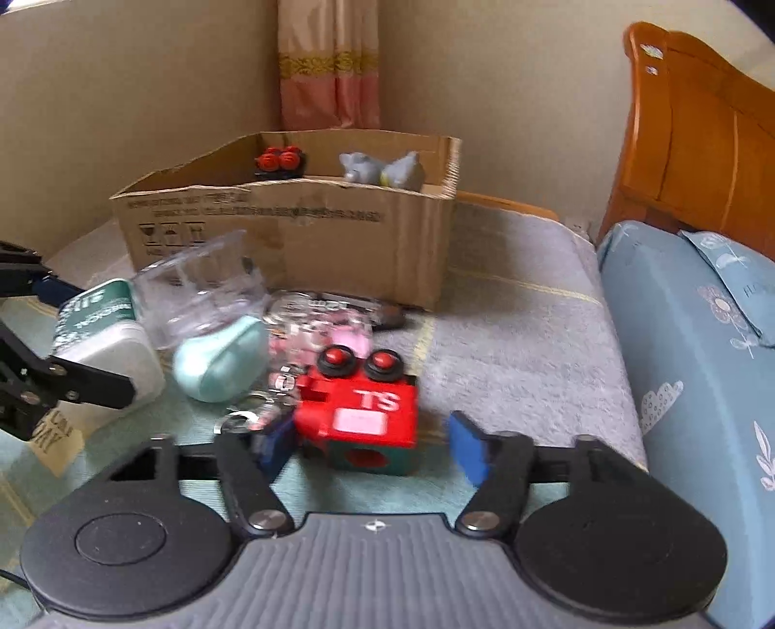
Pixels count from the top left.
Query: For a two-finger grasp, how wide is the red block?
Result: In reality, the red block is 1.7 inches wide.
Query: What's the depth of the red block in this frame?
Result: The estimated depth of the red block from the camera is 4.9 inches.
